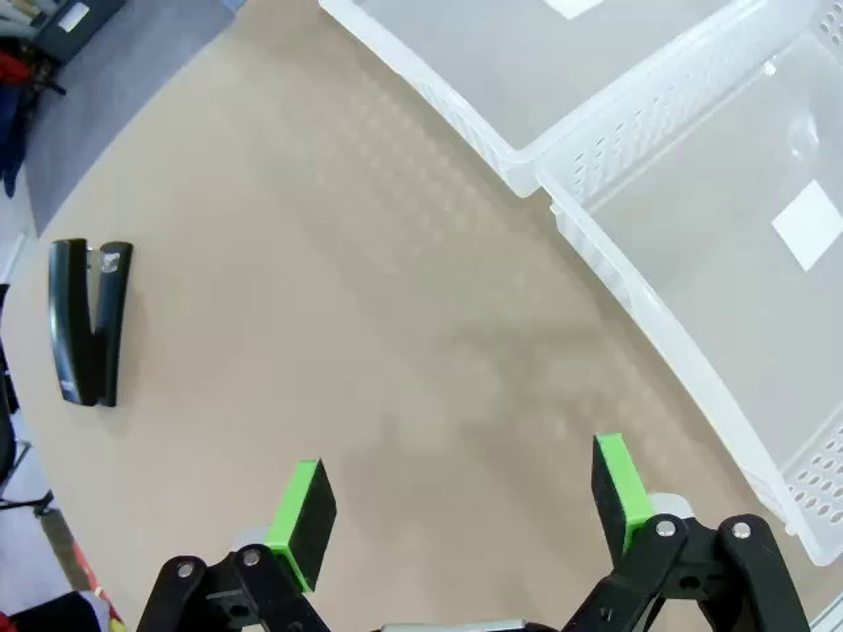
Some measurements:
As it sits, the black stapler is 5.9 centimetres tall.
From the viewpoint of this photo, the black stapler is 26.7 centimetres away.
